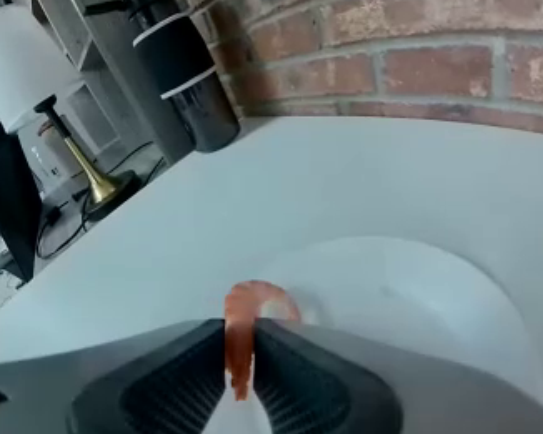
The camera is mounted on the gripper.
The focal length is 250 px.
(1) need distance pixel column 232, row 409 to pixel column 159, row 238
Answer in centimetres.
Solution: 18.8cm
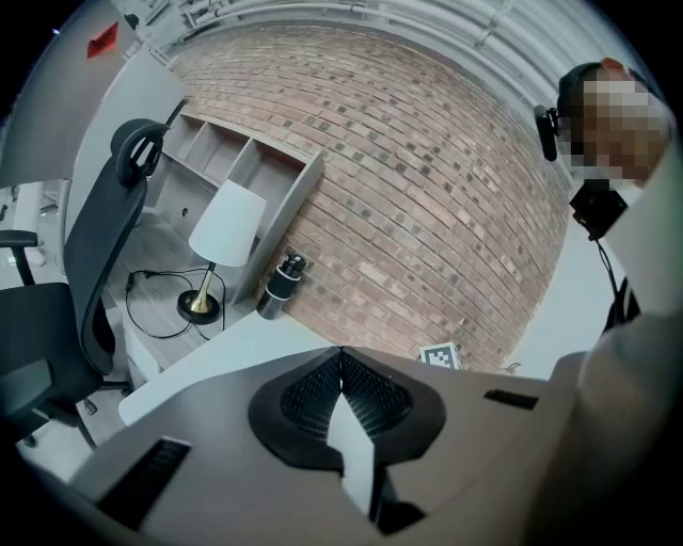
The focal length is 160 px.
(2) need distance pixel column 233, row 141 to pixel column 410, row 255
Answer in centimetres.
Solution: 93.6cm
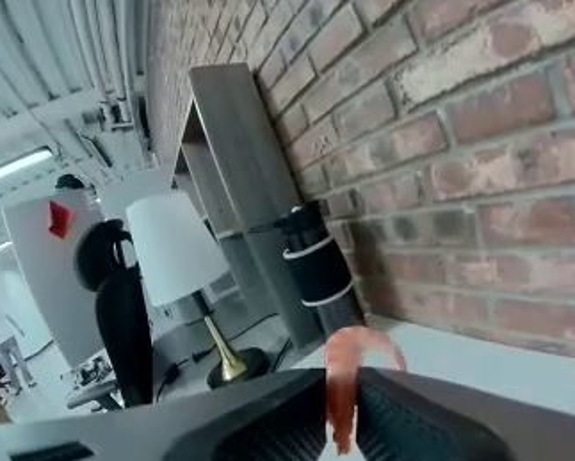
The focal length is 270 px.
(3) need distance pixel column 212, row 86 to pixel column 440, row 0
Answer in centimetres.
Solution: 43.1cm
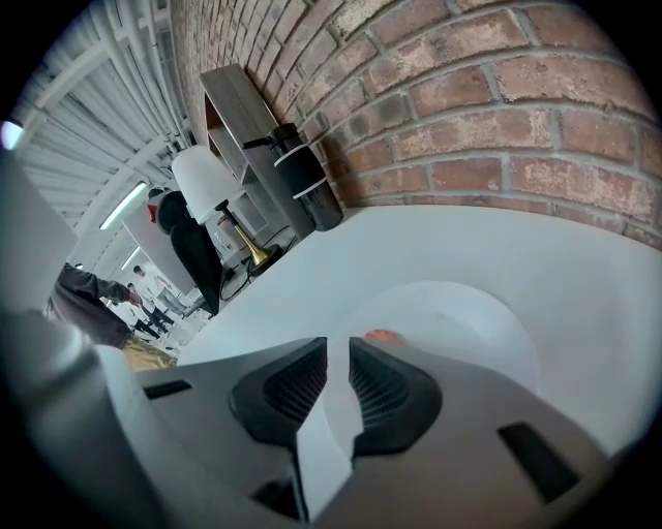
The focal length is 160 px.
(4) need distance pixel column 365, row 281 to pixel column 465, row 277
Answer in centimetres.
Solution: 11.6cm
